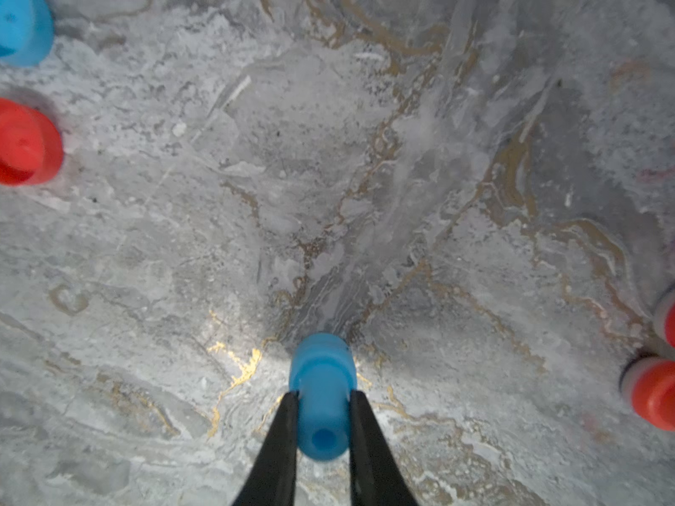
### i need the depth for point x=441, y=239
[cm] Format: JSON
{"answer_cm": 11.4}

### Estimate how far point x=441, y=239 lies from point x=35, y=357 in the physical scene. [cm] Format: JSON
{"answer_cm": 17.1}

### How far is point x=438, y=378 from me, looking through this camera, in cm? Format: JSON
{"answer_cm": 12.6}

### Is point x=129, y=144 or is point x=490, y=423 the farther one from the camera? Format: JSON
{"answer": "point x=490, y=423"}

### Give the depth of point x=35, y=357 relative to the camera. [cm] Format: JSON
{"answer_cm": 11.2}

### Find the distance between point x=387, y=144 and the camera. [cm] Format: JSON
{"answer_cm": 10.6}

